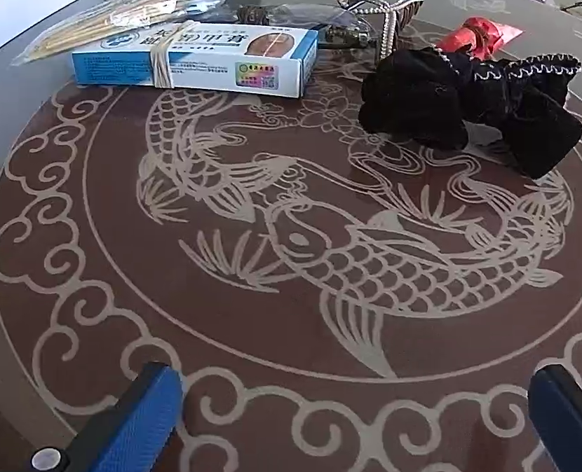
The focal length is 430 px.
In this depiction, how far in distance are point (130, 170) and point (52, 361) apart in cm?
8.9

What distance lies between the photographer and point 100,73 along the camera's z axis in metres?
0.22

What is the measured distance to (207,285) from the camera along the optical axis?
5.60 inches

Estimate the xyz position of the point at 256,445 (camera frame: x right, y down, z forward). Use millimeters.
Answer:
(-11, 57, 109)

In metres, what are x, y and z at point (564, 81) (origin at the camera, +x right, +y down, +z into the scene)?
(0.121, -0.072, 0.157)

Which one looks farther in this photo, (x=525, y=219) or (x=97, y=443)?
(x=525, y=219)

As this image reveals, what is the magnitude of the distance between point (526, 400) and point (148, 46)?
0.770ft

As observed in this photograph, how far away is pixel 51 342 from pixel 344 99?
6.81 inches

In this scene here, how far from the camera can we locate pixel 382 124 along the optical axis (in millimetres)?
171

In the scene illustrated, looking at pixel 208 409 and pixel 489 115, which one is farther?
pixel 489 115

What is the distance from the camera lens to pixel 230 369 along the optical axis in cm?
12.4

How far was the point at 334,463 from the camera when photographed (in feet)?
0.34

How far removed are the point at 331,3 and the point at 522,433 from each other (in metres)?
0.32

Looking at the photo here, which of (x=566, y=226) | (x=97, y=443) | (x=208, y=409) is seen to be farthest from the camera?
(x=566, y=226)

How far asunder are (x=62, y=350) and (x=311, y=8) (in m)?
0.21

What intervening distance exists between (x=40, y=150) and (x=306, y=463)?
190mm

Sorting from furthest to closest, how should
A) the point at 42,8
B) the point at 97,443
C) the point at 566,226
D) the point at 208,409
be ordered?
1. the point at 42,8
2. the point at 566,226
3. the point at 208,409
4. the point at 97,443

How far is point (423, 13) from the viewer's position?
0.992 ft

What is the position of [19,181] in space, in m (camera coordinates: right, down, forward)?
(-0.132, -0.027, 0.179)

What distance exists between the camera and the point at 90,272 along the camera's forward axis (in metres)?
0.15

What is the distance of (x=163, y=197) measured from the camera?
169mm

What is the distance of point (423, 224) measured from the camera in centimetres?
15.9

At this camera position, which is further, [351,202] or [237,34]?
[237,34]
